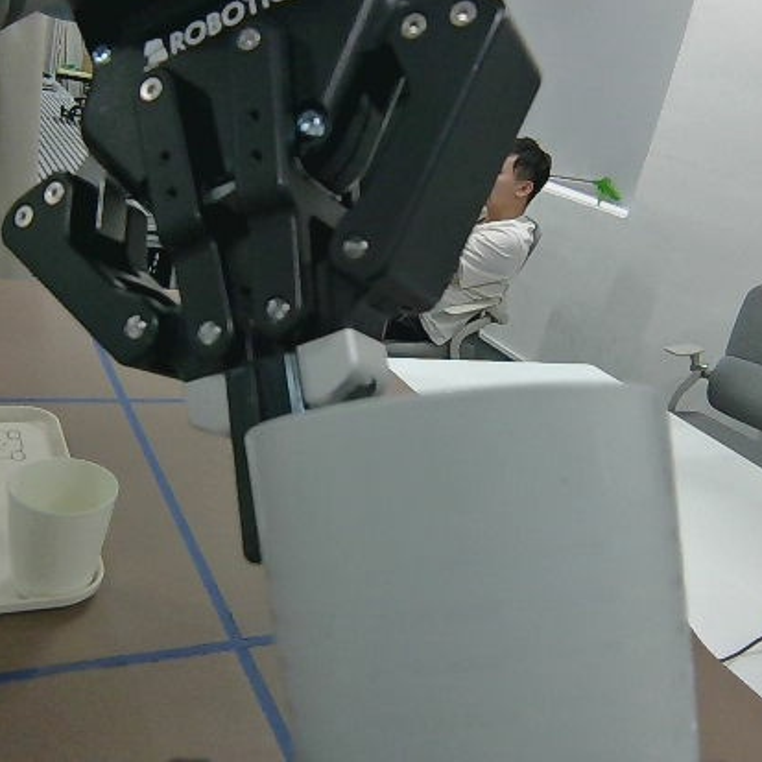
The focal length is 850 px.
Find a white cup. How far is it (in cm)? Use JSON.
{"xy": [59, 495], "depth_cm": 63.7}
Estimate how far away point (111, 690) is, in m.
0.56
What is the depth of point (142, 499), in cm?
77.5
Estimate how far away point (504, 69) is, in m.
0.18
